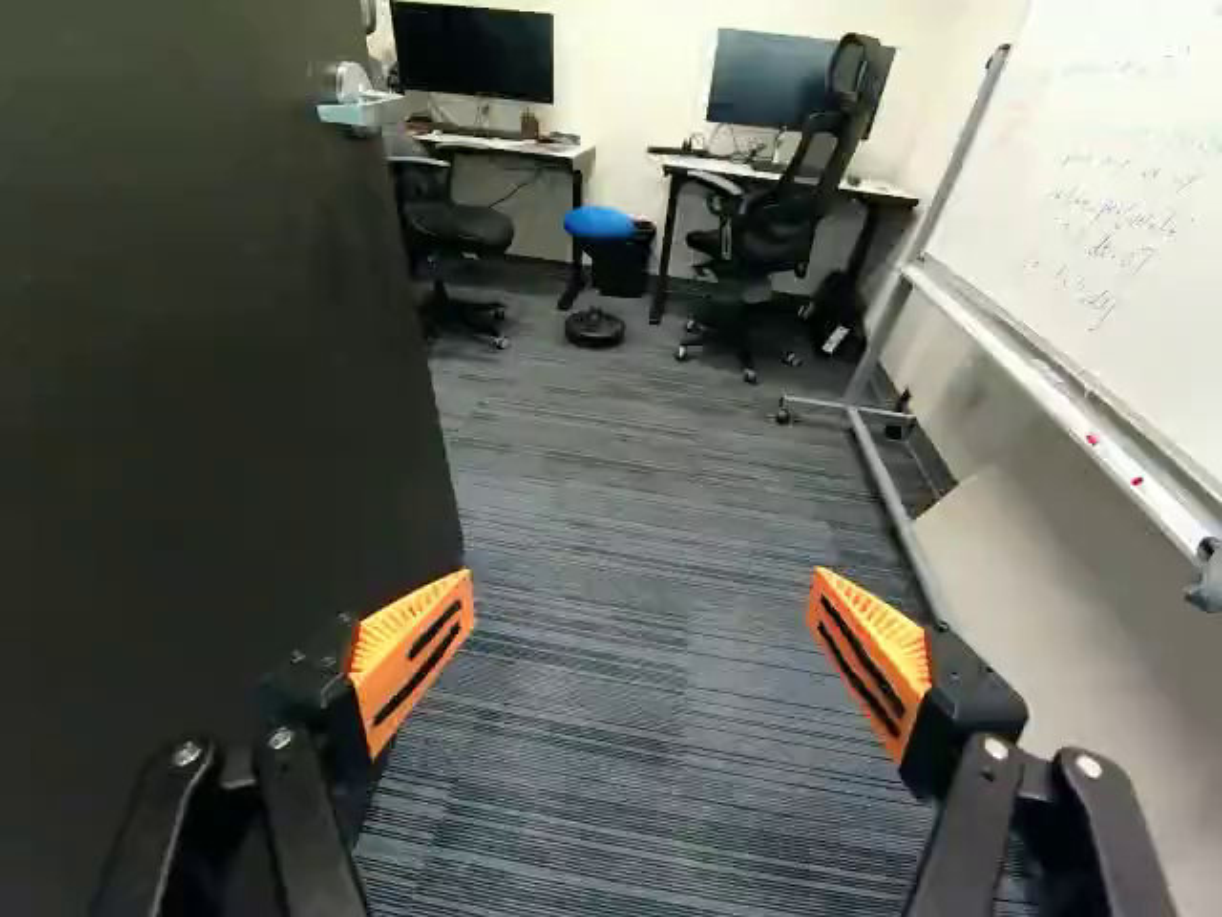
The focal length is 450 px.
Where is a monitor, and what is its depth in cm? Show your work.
Position in the image: (455, 48)
Opposite edges: (396, 44), (552, 59)
Apparent span = sqrt((552 - 396)^2 + (59 - 44)^2) = 157 px
Physical span: about 79.3 cm
Depth = focal length * physical span / apparent span = 450 * 79.3 / 157 = 227.3 cm
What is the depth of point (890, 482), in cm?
154.8
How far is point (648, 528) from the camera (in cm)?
142.9
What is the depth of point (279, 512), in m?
0.52
